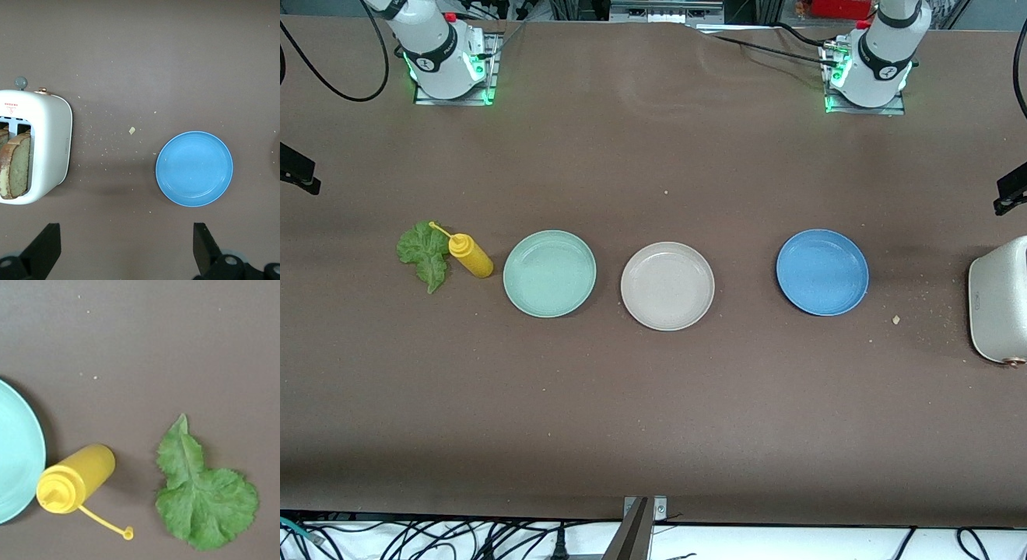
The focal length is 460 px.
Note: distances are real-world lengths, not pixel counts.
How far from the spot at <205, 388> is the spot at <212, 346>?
5.0 cm or so.

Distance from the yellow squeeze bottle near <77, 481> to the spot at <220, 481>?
Estimated: 19.0 cm.

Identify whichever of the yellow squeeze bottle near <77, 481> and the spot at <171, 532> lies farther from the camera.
The spot at <171, 532> is further away.

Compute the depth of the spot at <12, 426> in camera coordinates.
It's roughly 58.2 cm from the lens.

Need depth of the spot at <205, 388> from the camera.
Approximately 54.4 cm.

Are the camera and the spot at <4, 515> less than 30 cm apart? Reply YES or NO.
NO

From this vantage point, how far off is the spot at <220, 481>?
About 54.2 cm from the camera.

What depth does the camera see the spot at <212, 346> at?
Approximately 53.6 cm.

